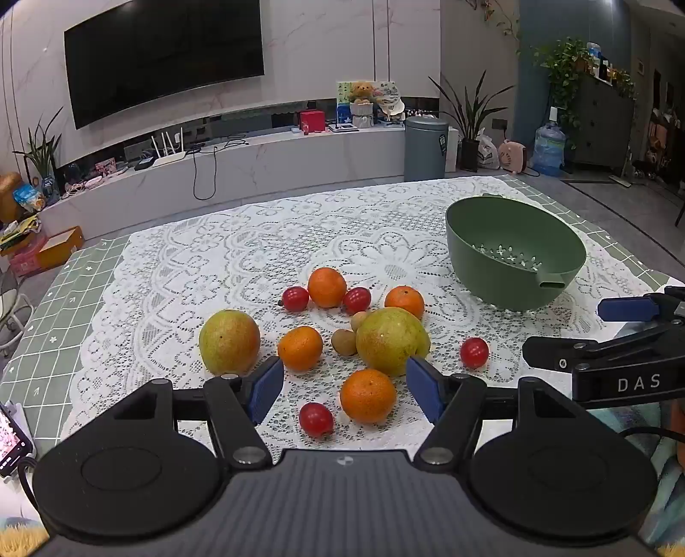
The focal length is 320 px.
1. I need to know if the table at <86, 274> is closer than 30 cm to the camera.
no
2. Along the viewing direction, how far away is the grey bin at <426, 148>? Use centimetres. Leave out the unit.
164.2
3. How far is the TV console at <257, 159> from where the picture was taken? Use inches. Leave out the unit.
64.7
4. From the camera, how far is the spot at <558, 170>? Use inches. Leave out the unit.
83.0
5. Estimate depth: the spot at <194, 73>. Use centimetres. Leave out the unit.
136.5
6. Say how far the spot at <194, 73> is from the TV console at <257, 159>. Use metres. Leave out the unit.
0.674
